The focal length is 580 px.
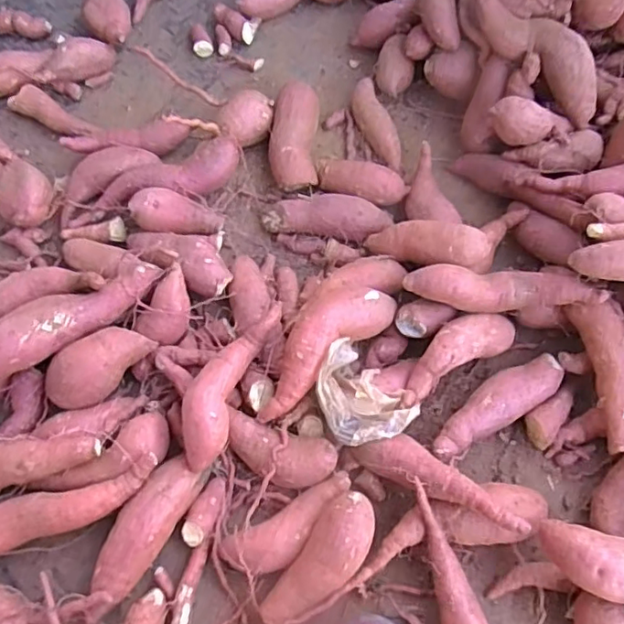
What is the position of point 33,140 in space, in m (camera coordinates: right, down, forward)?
(-0.356, -0.219, 0.744)

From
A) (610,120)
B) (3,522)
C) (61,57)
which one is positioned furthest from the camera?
(61,57)

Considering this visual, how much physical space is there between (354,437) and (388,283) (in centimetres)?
16.3

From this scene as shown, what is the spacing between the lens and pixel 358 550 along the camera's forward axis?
468mm

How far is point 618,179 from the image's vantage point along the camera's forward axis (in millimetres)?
581

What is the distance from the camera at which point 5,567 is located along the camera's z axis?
50.6 centimetres

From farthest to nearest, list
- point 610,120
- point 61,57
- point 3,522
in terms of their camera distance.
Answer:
point 61,57 > point 610,120 > point 3,522

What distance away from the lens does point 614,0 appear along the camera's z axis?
0.626 meters

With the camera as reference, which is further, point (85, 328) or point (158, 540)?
point (85, 328)

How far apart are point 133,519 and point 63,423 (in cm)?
10.7

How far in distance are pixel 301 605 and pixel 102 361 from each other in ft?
0.874

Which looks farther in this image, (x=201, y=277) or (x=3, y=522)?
(x=201, y=277)

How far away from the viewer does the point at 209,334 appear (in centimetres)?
58.6

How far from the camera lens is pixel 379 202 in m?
0.648

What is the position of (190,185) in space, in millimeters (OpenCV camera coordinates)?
(-136, -142, 652)

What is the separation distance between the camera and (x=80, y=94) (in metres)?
0.764

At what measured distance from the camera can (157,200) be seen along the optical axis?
618mm

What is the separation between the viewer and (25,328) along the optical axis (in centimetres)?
51.3

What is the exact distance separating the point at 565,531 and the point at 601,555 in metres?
0.029

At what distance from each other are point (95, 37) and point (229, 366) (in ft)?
1.736

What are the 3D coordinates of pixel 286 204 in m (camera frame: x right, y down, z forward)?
(-0.028, -0.118, 0.640)

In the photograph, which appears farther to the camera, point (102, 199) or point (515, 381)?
point (102, 199)

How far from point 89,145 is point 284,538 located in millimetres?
487
